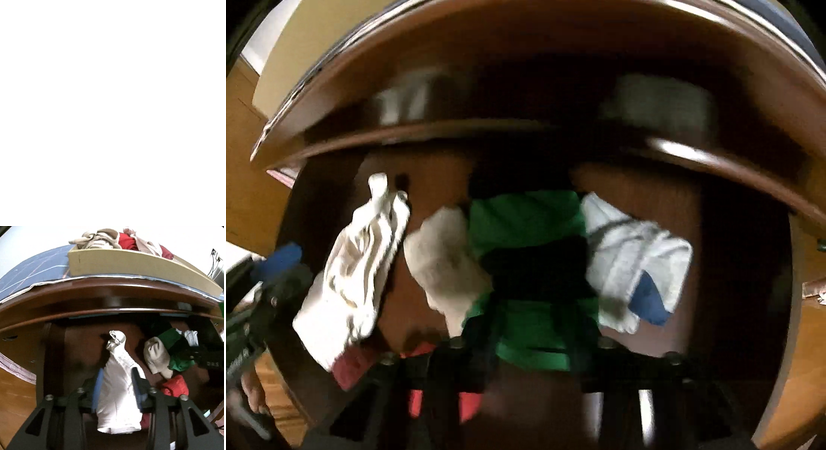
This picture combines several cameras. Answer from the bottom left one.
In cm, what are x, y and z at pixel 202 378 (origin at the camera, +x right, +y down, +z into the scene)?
(26.1, 11.4, 20.0)

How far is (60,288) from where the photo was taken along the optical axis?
0.340 ft

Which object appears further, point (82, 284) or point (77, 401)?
point (82, 284)

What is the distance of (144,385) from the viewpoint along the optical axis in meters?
0.088

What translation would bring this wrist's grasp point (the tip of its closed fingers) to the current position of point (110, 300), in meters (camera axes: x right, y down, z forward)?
(-0.007, -0.091, 0.006)

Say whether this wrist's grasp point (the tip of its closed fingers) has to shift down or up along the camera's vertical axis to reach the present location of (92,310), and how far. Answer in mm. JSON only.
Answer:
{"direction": "up", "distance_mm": 81}

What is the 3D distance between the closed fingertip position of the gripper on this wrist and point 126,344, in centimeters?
11.8

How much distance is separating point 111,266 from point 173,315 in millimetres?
285

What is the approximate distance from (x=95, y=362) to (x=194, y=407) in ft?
0.634

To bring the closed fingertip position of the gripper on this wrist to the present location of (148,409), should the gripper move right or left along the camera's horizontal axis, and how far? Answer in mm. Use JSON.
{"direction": "right", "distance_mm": 23}

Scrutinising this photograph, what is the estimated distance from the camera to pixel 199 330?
243 mm

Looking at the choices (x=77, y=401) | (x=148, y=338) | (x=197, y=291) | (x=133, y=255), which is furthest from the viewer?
(x=148, y=338)

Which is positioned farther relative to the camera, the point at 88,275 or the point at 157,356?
the point at 157,356

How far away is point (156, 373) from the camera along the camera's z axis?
0.202 metres

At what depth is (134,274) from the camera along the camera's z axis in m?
0.120

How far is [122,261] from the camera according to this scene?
102 mm

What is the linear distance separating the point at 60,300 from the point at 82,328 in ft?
0.461

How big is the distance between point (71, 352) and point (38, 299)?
142mm

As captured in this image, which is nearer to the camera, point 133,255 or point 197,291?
point 133,255

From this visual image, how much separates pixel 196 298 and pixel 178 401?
0.170 meters

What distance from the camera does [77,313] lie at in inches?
5.86

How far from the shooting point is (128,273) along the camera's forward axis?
11.8 cm

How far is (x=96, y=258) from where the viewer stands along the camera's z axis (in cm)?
9.5

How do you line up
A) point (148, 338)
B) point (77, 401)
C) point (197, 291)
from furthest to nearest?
point (148, 338) → point (197, 291) → point (77, 401)

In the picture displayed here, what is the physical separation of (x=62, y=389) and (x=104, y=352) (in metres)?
0.120

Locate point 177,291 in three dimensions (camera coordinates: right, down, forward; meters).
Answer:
(0.097, -0.072, 0.124)

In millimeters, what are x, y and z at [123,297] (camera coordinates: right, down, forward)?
(14, -53, 131)
